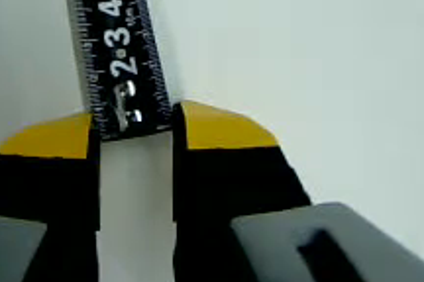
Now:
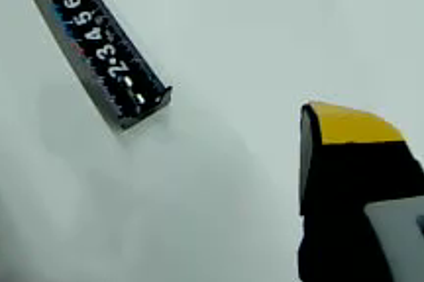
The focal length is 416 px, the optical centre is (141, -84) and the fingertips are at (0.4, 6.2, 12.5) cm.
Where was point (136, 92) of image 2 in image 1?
[135, 106]
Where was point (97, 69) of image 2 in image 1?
[97, 59]
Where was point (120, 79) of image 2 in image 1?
[122, 82]
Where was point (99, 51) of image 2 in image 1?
[108, 34]
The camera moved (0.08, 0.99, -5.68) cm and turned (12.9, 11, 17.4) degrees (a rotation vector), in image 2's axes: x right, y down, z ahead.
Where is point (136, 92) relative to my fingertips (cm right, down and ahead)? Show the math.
Match in image 1: (135, 106)
Lens distortion: large, but it has little effect on this depth
With the camera's turn undone = (135, 106) rotated by (-12.9, -11, -17.4) degrees = (131, 240)
Parallax in y = 240 - 92 = 148 px
Pixels from centre = 240 - (-84) = 324 px
Depth = (focal length × move down - pixels from centre × move ahead) / parallax = (416 × 0.99 - 324 × (-5.68)) / 148 = (411.84 - (-1840.32)) / 148 = 2252.16 / 148 = 15.2 cm
Right of the camera ≈ -0.2 cm
Down from the camera ≈ 6.9 cm
Offset = (right, down, depth) - fingertips = (-0.2, 6.9, 15.2) - (0.4, 6.2, 12.5) = (-0.6, 0.7, 2.7) cm
If I closed now, would that point be between the fingertips? no
